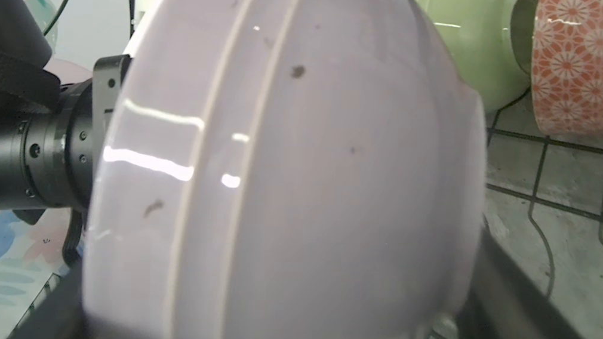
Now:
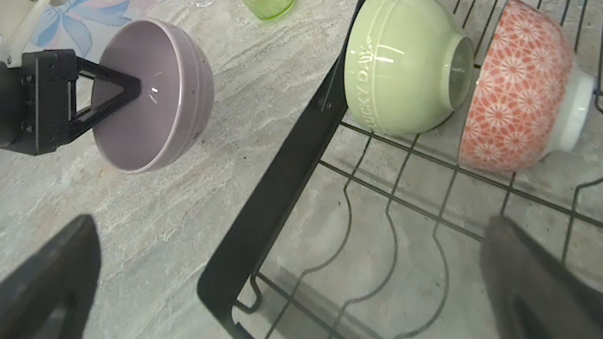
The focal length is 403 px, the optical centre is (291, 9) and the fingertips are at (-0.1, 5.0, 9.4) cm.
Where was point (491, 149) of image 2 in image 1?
[570, 106]
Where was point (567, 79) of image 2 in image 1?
out of view
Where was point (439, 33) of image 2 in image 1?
out of view
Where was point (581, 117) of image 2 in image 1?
out of view
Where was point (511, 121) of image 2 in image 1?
[584, 69]
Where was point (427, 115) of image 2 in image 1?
[499, 87]
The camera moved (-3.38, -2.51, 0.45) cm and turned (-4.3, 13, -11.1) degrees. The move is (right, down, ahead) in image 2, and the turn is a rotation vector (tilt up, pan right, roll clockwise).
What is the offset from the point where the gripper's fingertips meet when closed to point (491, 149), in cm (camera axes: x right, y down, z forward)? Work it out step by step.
Same point in image 1: (570, 106)
Lens distortion: small
With the camera's turn undone = (570, 106) rotated by (4.3, -13, 11.1) degrees = (431, 103)
Shift in x = 431 - 491 = -60 px
Pixels from centre = 431 - 291 = 140 px
Depth = (focal length * move right - pixels from centre * move ahead) / shift = (403 * (-3.38) - 140 * 0.45) / (-60) = (-1362.14 - 63) / (-60) = -1425.14 / (-60) = 23.8 cm
Right of the camera: about 12.0 cm
Down from the camera: about 7.8 cm
From the fingertips = (right, down, depth) - fingertips = (12.0, 7.8, 23.8) - (-0.1, 5.0, 9.4) = (12.1, 2.8, 14.4) cm
Would the fingertips close on that exact spot? no
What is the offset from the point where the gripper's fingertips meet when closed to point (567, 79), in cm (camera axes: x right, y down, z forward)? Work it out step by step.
Same point in image 1: out of view, so can't triangulate
Depth: about 23.2 cm
Right of the camera: about 16.1 cm
Down from the camera: about 3.8 cm
From the fingertips = (right, down, depth) - fingertips = (16.1, 3.8, 23.2) - (-0.1, 5.0, 9.4) = (16.2, -1.2, 13.8) cm
Would the fingertips close on that exact spot? no
